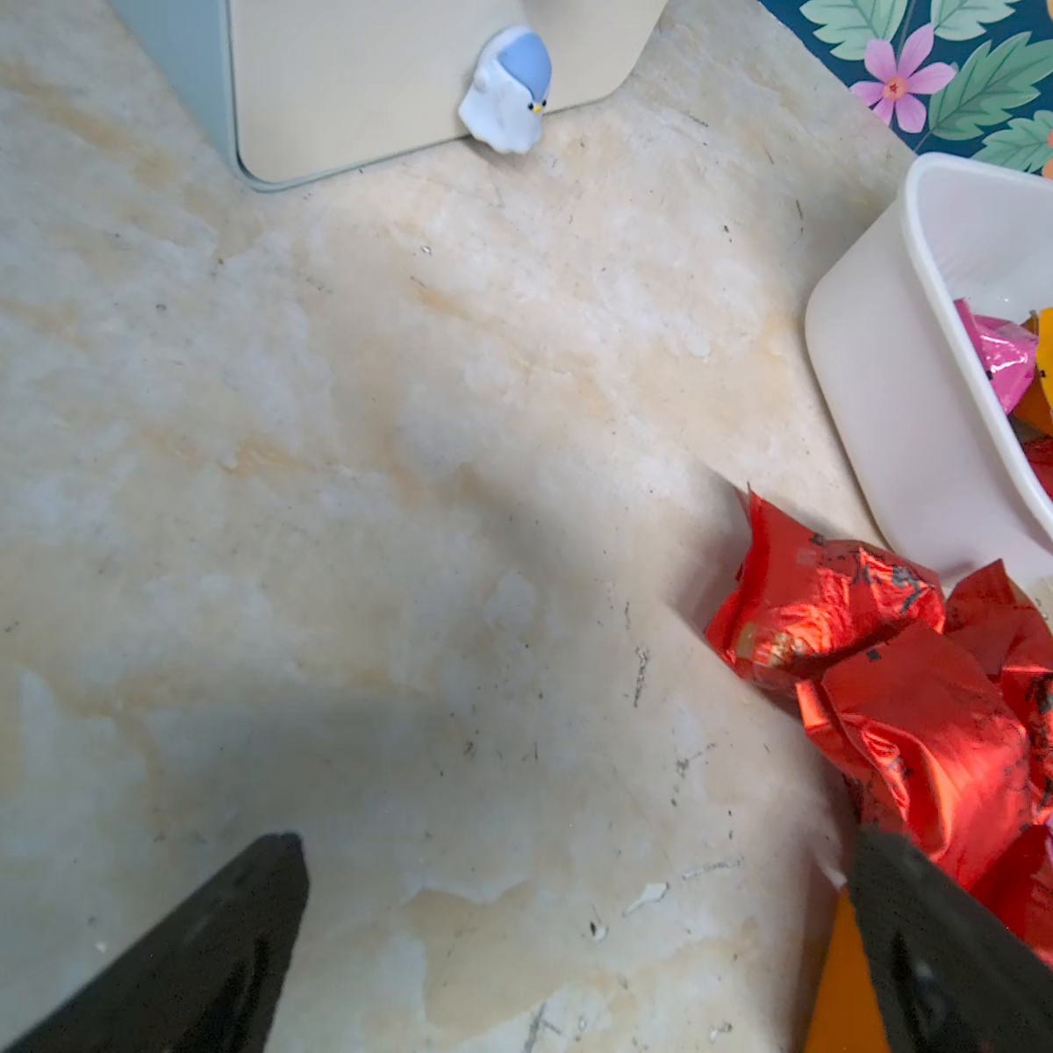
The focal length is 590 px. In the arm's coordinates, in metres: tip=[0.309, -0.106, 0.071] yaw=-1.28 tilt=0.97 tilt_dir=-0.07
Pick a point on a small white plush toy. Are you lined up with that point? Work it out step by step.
Small white plush toy: at (504, 103)
Spot straight below the gripper: (482, 840)
Gap right in the picture: about -0.018 m, after correcting for the viewing angle (in raw pixels, the point is right of the landing spot)
Gap up in the picture: about 0.197 m
Picture right, in the arm's axes = (cos(yaw), sin(yaw)) = (cos(-1.28), sin(-1.28)) = (0.287, -0.958)
Picture up, in the arm's axes = (-sin(yaw), cos(yaw)) = (0.958, 0.287)
Move = gap right * picture right + gap up * picture up = -0.018 * (0.287, -0.958) + 0.197 * (0.958, 0.287) = (0.184, 0.074) m
Target = tip + move = (0.309, -0.106) + (0.184, 0.074) = (0.493, -0.032) m
Distance to move = sqrt(0.184^2 + 0.074^2) = 0.198 m
Lined up (within 0.02 m)? 0.198 >= 0.02, so no
